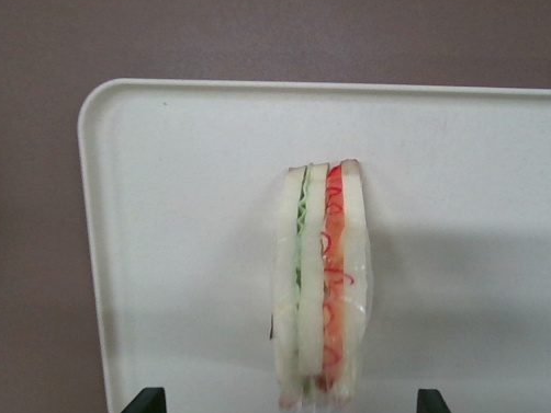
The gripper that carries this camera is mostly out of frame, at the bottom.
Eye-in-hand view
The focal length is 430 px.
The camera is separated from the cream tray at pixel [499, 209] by 274 millimetres.
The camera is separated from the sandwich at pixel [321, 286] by 210 millimetres.
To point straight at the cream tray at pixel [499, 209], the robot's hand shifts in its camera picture up.
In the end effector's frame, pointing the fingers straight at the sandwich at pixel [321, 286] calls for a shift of 10 millimetres to the right and 30 millimetres up.
